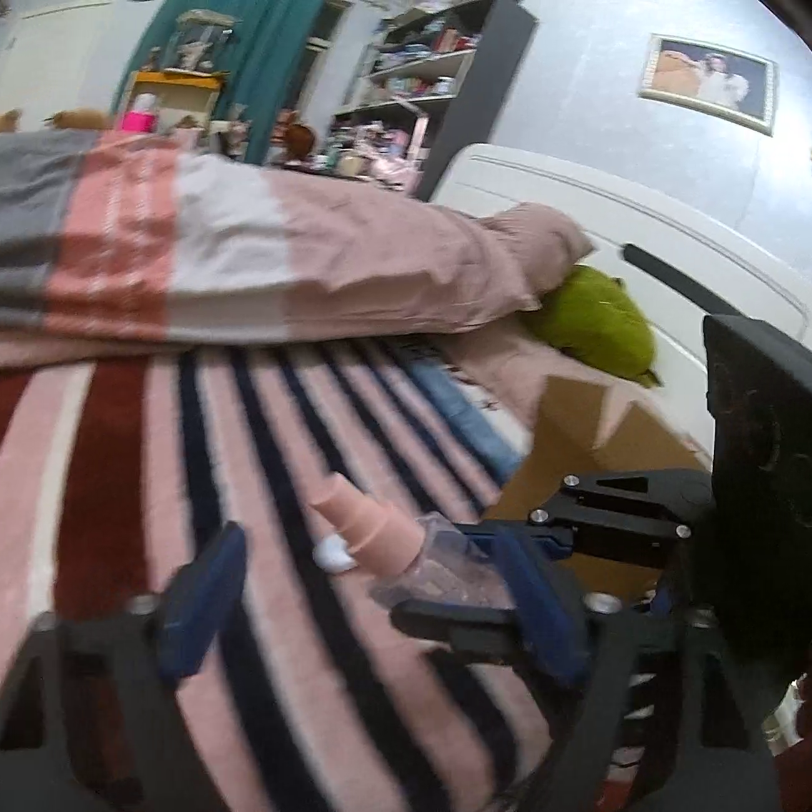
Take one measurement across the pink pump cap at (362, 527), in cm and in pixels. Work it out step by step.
True size ≈ 2.1 cm
Endpoints: (347, 549), (381, 503)
Size in the image = √((381 - 347)² + (549 - 503)²) = 57 px
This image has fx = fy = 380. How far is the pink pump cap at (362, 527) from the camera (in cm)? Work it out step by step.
Distance from the camera = focal length × true size / size in the image = 380 × 2.1 / 57 = 14.0 cm
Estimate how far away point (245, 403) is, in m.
0.411
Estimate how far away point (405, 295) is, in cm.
56.2
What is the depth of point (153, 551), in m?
0.227
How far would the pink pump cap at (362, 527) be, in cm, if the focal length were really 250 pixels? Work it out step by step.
Distance from the camera = focal length × true size / size in the image = 250 × 2.1 / 57 = 9.2 cm
